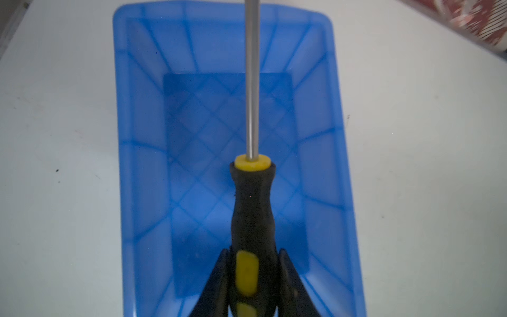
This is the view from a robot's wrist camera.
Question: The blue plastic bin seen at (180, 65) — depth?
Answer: Approximately 14.6 cm

